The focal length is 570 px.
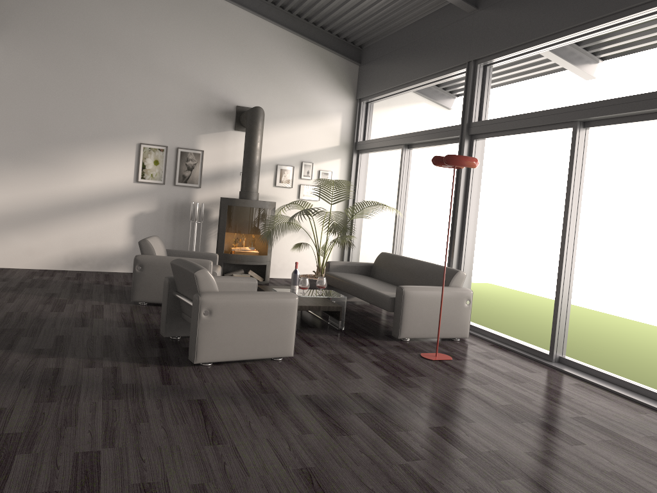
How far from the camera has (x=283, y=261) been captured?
9311 millimetres

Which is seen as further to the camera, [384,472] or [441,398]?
[441,398]

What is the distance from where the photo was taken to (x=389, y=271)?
7073mm

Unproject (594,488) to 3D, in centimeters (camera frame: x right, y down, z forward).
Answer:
(131, 130, 280)

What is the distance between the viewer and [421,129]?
33.0 ft

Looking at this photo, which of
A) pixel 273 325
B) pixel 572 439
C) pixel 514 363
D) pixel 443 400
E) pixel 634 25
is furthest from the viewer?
pixel 634 25

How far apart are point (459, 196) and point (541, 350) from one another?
6.61 ft

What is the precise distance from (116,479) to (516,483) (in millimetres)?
1866

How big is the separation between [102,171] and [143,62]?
1.70 meters

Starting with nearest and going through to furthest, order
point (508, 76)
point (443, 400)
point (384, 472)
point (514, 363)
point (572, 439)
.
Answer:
1. point (384, 472)
2. point (572, 439)
3. point (443, 400)
4. point (514, 363)
5. point (508, 76)

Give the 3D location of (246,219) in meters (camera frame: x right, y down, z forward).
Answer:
(-1.20, -0.07, 8.29)

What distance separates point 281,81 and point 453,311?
16.5ft

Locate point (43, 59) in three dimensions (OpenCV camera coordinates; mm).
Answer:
(-3929, -2279, 7851)

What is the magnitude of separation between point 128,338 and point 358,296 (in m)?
2.52

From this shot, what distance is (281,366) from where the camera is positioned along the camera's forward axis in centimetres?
436

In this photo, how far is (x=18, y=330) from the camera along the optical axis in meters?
4.71

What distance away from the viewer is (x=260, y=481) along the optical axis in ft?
8.43

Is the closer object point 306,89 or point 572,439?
point 572,439

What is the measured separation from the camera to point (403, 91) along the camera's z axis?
8406mm

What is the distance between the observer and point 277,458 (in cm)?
281

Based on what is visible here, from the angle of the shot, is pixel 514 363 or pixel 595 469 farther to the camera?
pixel 514 363

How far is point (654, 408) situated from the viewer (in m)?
4.13

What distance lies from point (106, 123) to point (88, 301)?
3.14 meters
